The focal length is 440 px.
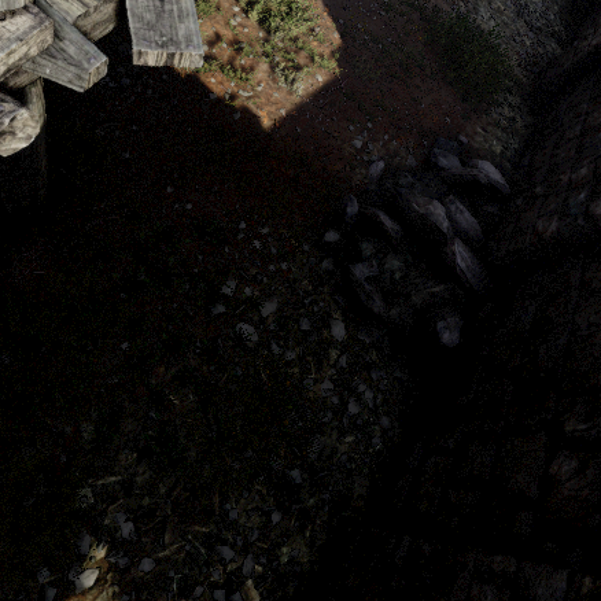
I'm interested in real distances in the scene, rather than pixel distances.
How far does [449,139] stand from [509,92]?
2497 mm

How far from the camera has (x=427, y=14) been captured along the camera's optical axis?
816cm

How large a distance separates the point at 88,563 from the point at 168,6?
4.32m

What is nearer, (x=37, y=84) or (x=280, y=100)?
(x=37, y=84)

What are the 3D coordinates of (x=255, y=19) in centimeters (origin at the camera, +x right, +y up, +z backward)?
(-66, 417, -607)

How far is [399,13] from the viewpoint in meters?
7.69

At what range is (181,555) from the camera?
159 inches

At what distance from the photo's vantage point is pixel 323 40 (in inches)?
260

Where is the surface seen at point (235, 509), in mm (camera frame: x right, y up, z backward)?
(-606, -1900, -4297)

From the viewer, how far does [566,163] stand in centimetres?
642

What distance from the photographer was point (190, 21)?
296 cm

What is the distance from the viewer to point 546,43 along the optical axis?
986 centimetres

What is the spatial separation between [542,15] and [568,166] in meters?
6.69

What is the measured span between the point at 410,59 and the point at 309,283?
502 cm

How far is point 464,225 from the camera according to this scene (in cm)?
593

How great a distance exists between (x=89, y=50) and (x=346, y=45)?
5.46 m

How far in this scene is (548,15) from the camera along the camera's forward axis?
33.6ft

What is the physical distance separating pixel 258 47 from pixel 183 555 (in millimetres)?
6248

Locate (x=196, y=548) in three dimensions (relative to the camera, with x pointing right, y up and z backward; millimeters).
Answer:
(-913, -2139, -4109)
